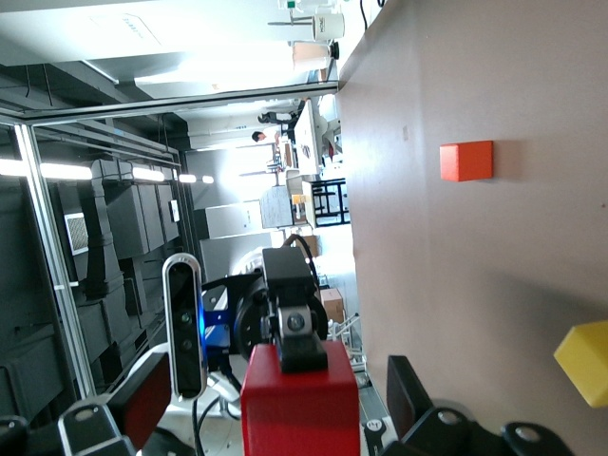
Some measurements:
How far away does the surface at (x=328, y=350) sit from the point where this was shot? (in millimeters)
Maybe 186 mm.
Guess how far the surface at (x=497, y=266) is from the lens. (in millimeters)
About 497 mm from the camera.
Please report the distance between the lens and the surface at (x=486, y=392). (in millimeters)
559 mm.
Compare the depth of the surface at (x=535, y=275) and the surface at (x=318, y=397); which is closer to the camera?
The surface at (x=318, y=397), I think.
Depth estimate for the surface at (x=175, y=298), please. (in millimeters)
Depth: 291 mm.
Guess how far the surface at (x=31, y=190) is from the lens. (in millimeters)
Around 1358 mm.
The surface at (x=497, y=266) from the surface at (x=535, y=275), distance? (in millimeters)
approx 74 mm
